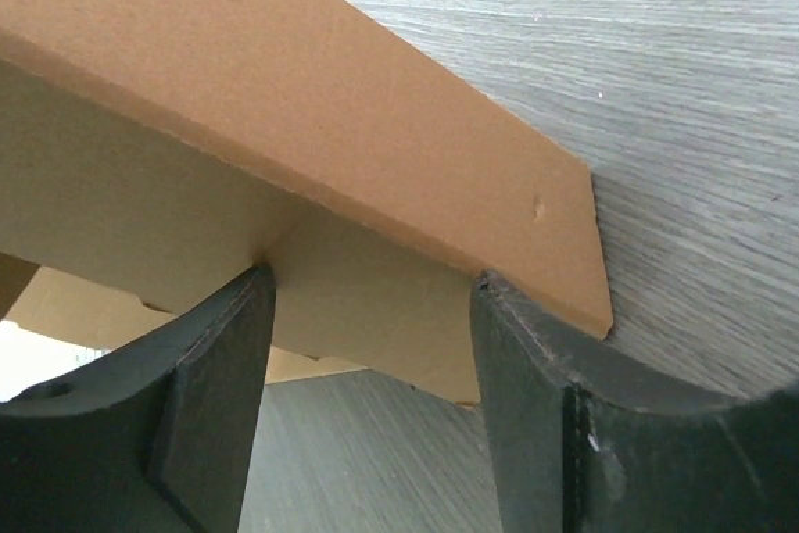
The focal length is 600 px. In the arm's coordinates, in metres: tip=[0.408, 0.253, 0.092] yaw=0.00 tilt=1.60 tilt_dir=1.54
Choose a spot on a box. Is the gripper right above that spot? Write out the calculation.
Box: at (151, 122)
Spot straight below the gripper: (367, 280)
Error right in the picture: about 0.012 m, after correcting for the viewing angle (in raw pixels, the point is left of the landing spot)
Error up in the picture: about 0.000 m
Picture right, in the arm's axes = (cos(yaw), sin(yaw)) = (cos(0.00), sin(0.00)) = (1.000, 0.000)
Picture up, in the arm's axes = (-sin(yaw), cos(yaw)) = (0.000, 1.000)
Move = error right * picture right + error up * picture up = 0.012 * (1.000, 0.000) + 0.000 * (0.000, 1.000) = (0.012, 0.000) m
New position = tip + move = (0.408, 0.253) + (0.012, 0.000) = (0.420, 0.253) m
Distance to move = sqrt(0.012^2 + 0.000^2) = 0.012 m
Lined up (within 0.02 m)? 0.012 < 0.02, so yes
